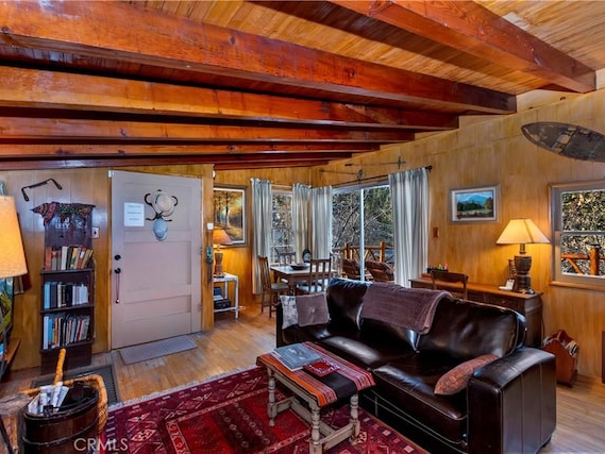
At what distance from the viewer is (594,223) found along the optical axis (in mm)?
3116

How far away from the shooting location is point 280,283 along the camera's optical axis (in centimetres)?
521

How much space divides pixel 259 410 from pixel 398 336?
1288 mm

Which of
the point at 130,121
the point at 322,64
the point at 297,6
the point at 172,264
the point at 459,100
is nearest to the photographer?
the point at 297,6

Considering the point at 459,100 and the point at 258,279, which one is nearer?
the point at 459,100

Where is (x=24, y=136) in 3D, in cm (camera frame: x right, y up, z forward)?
(-192, 62, 207)

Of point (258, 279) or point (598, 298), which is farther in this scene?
point (258, 279)

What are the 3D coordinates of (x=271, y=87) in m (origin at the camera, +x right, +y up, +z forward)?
(-0.23, 1.03, 2.32)

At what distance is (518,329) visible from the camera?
222 cm

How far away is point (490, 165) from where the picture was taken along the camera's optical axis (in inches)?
147

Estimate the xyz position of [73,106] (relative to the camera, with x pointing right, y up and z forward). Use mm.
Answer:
(-1288, 675, 1701)

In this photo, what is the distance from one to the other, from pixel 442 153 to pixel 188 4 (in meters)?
3.61

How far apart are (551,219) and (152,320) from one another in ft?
15.1

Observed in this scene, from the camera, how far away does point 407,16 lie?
1.50m

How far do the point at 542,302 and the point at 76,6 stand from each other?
432cm

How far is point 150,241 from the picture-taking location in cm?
388

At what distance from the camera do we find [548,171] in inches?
130

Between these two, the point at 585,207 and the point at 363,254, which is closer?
the point at 585,207

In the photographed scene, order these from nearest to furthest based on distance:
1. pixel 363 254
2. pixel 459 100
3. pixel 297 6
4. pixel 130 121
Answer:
pixel 297 6 < pixel 130 121 < pixel 459 100 < pixel 363 254

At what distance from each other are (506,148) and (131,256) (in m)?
4.53

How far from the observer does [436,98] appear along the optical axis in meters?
2.62

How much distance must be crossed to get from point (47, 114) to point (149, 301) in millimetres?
2502

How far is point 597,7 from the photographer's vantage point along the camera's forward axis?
1869 mm
